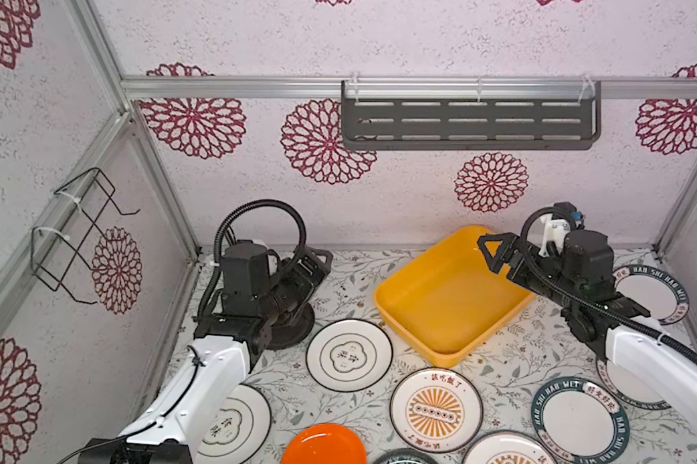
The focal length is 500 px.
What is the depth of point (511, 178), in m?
1.147
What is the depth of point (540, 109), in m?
0.963
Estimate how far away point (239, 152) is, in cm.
108.0
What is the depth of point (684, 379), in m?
0.528
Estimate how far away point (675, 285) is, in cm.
115.0
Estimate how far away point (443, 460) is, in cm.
89.9
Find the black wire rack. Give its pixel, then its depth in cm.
(61, 253), 76.8 cm
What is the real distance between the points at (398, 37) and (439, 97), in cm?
12.9
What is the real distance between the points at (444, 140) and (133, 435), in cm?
73.5
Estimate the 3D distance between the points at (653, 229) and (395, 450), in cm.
86.3
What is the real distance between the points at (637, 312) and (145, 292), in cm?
96.5
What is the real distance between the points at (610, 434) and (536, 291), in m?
0.356
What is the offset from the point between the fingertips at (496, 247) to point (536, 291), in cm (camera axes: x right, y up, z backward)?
4.6, -7.7, 9.0
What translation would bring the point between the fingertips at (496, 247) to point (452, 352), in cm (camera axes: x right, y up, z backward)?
-6.7, -19.5, -10.3
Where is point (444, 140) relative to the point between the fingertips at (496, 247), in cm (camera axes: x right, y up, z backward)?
-8.3, 21.5, -9.9
